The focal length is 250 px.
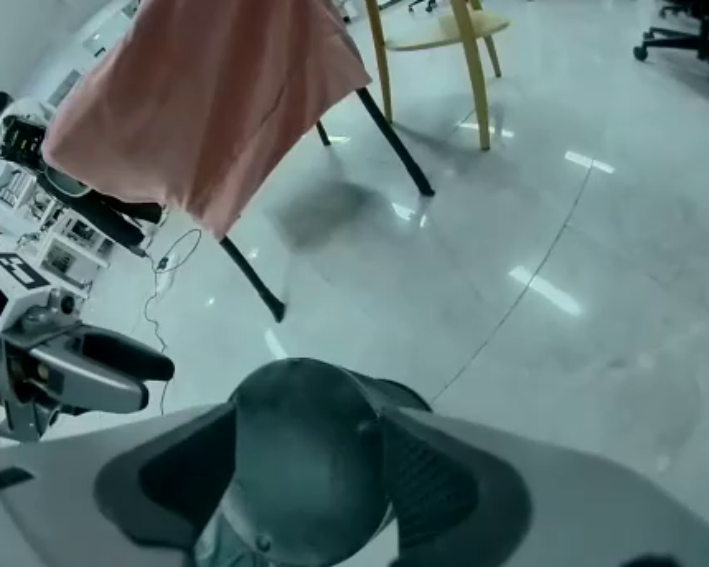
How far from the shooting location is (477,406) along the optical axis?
0.37m

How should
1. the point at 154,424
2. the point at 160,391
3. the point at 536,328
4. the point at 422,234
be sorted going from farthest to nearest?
the point at 160,391, the point at 422,234, the point at 536,328, the point at 154,424

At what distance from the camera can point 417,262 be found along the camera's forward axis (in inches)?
21.43

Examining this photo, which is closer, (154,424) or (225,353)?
(154,424)

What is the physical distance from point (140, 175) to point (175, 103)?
13.5 centimetres

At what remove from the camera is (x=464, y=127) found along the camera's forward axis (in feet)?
2.30

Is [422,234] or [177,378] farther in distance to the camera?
[177,378]

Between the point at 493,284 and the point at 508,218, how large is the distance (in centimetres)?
16.6

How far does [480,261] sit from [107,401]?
0.59 meters

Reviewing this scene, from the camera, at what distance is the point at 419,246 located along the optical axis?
0.56 metres

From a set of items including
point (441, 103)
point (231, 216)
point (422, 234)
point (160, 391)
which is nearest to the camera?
point (231, 216)

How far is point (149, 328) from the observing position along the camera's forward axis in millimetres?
880

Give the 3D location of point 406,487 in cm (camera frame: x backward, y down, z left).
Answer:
(-6.9, 6.7, -2.0)

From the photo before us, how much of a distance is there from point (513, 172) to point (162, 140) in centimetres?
74.1

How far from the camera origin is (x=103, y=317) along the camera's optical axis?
1304mm

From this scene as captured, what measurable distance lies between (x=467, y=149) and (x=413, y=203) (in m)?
0.25

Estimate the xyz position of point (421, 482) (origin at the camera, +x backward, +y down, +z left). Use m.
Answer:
(-0.064, 0.060, -0.023)

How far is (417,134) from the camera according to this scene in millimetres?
766

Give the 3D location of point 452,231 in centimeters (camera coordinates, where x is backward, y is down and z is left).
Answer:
(-55.0, -11.5, -22.1)

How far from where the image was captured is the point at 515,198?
1.724 feet

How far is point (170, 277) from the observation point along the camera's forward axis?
3.297 feet

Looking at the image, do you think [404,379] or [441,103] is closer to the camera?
[404,379]

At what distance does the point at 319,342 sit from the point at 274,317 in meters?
0.15
